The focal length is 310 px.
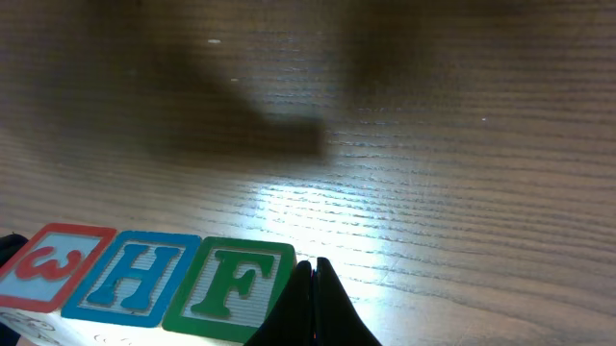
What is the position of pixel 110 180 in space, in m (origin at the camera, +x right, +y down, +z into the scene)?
(-0.106, 0.005, 0.169)

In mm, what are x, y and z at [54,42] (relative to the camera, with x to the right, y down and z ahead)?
(-120, -62, 147)

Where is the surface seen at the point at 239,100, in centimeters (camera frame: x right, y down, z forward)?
(-3.0, -3.2, 14.1)

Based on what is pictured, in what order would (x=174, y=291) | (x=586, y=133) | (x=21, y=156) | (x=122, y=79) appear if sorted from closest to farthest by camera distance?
(x=174, y=291)
(x=586, y=133)
(x=122, y=79)
(x=21, y=156)

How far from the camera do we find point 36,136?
0.550ft

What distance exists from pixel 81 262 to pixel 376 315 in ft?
0.458

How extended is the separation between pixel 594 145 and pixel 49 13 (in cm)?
24.2

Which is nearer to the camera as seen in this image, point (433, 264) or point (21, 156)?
point (433, 264)

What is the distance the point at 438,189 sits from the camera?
0.139 m

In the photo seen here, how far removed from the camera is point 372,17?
121 millimetres

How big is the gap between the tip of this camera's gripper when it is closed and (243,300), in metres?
0.019

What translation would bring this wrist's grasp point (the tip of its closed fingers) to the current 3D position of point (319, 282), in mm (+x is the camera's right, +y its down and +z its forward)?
(4, -6, -13)

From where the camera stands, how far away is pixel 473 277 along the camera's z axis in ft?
0.495

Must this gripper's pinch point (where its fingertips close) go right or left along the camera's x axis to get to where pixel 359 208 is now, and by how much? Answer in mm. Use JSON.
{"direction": "right", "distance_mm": 26}

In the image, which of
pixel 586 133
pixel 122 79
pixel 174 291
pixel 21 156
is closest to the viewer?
pixel 174 291

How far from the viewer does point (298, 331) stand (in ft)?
0.201

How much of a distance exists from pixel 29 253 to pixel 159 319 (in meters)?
0.060

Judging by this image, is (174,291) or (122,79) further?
(122,79)

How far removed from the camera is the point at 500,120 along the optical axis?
12.5 centimetres

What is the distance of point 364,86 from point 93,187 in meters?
0.155

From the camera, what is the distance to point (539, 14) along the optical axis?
4.39 inches

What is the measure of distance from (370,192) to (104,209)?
0.148 m

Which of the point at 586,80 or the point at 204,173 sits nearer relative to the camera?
the point at 586,80

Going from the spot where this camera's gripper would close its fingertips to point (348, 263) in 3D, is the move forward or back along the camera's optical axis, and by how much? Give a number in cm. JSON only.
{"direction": "forward", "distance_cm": 6.6}

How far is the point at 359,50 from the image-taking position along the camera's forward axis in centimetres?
12.6

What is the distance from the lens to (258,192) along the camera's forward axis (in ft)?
0.510
